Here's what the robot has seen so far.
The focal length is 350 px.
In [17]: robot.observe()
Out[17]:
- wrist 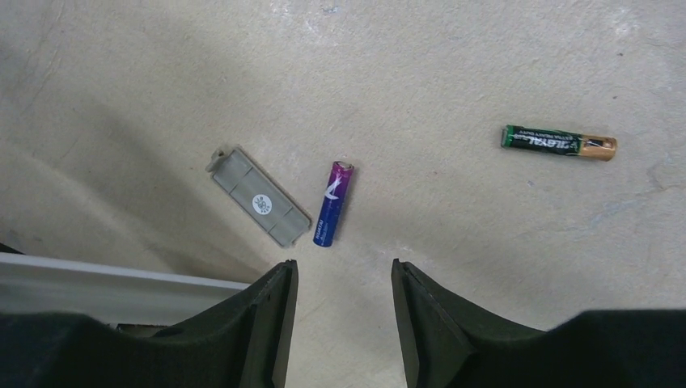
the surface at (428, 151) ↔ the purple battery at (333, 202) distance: 5.0 centimeters
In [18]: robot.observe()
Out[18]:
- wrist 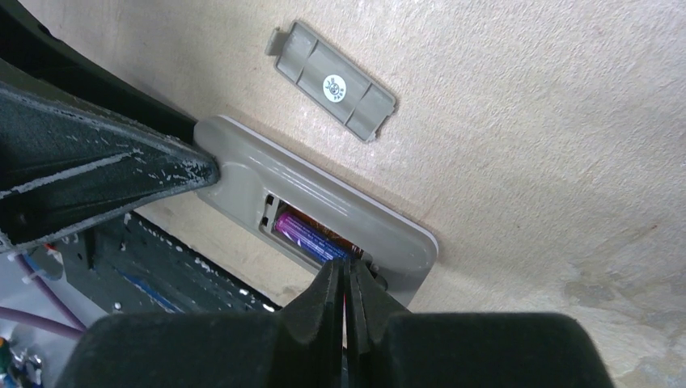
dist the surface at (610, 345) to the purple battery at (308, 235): 13.1 centimeters
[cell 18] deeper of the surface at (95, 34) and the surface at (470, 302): The surface at (95, 34)
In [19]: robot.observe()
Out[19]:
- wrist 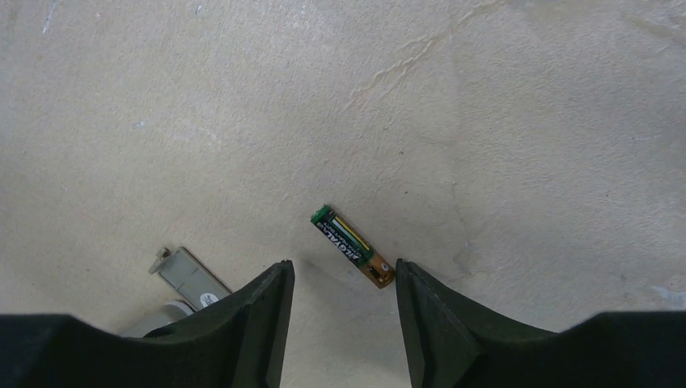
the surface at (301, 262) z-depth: 16.4 centimeters
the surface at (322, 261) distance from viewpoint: 16.1 centimeters
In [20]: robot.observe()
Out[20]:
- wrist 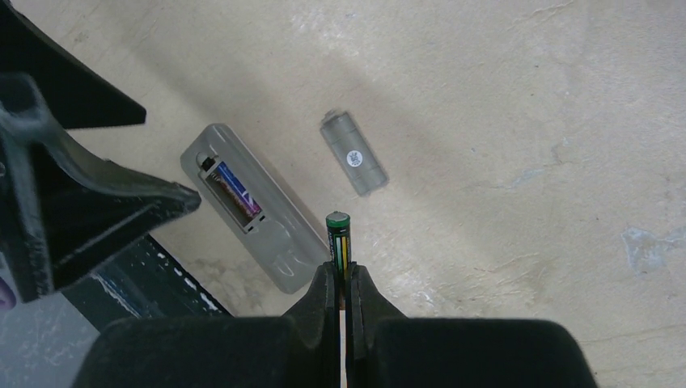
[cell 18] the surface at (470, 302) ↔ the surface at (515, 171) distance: 6.4 centimeters
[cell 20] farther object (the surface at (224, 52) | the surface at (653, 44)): The surface at (224, 52)
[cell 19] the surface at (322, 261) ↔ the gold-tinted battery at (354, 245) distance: 2.0 centimeters
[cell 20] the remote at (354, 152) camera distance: 24.1 centimeters
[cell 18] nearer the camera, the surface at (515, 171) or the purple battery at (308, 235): The surface at (515, 171)
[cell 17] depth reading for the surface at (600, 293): 16.5 centimeters
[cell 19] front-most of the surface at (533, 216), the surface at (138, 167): The surface at (533, 216)
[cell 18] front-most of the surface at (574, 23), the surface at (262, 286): The surface at (574, 23)
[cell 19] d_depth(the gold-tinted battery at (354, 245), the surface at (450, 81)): 2.4 centimeters
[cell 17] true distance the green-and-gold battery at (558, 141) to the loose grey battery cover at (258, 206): 14.3 centimeters
